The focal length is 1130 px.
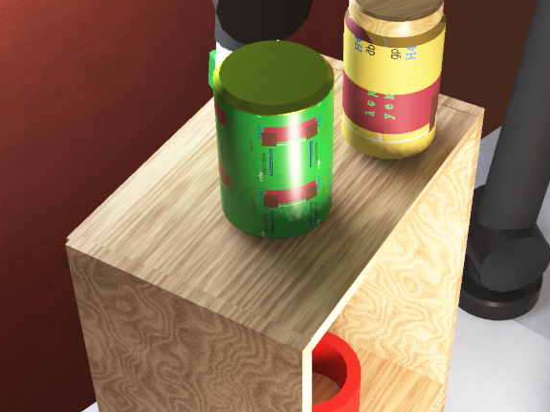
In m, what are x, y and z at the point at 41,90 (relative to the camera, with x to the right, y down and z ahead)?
(-0.295, -0.146, 1.432)

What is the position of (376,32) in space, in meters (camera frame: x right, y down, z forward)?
(0.064, -0.111, 0.717)

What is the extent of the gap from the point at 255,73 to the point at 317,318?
0.153 m

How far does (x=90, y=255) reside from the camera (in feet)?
2.381

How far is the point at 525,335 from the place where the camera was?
1495 mm

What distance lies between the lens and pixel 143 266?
0.718 metres

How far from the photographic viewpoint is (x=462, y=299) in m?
1.513

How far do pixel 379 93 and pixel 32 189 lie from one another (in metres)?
0.861

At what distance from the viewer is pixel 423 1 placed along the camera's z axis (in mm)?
721

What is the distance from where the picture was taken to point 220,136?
0.697m

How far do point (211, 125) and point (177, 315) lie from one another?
0.167 metres

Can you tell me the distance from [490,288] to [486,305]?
0.101 feet

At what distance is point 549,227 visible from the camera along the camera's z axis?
5.395ft

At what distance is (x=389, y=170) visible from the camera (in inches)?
30.76
